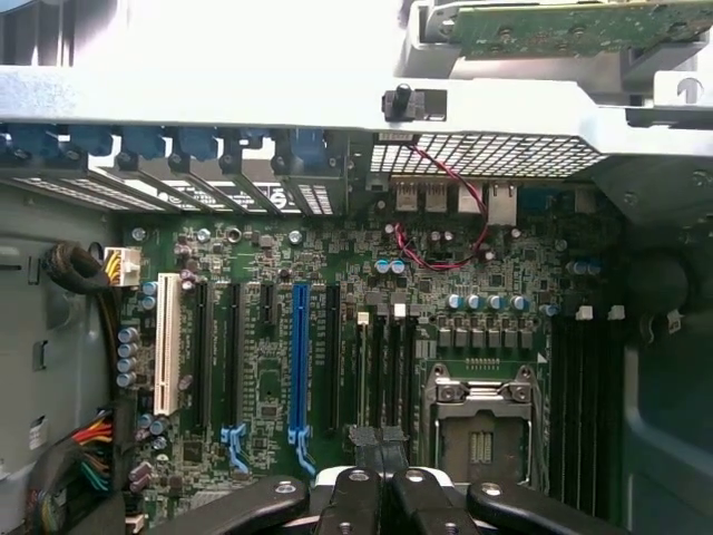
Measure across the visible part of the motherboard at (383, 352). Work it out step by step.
True span ≈ 27.1 cm
Edge pixels: (122, 371), (549, 340)
Apparent span = √((549 - 122)² + (371 - 340)²) = 428 px
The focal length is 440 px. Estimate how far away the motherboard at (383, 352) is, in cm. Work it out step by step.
Depth = focal length · true span / apparent span = 440 · 27.1 / 428 = 27.9 cm
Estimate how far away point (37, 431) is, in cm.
21.9
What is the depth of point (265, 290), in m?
0.27
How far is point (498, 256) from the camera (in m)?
0.28
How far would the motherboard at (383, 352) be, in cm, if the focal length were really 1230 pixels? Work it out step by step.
Depth = focal length · true span / apparent span = 1230 · 27.1 / 428 = 77.9 cm
